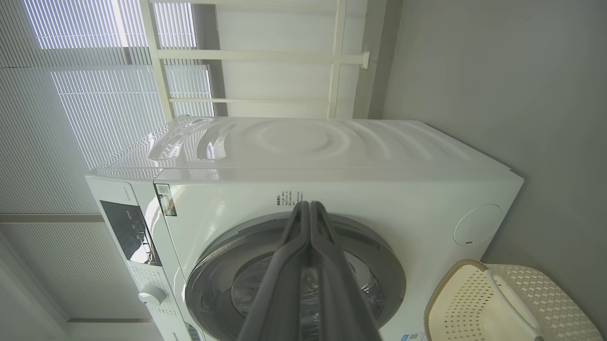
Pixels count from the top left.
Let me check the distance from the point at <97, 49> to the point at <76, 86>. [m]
Just about 0.253 m.
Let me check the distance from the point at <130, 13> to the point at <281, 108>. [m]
Just about 0.865 m.
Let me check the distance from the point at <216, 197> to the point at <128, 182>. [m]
Just about 0.150 m.
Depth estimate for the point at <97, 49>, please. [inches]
The camera is 45.0 in from the point at <97, 49>.
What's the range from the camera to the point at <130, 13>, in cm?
It's 108.4 cm away.
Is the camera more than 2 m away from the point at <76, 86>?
no
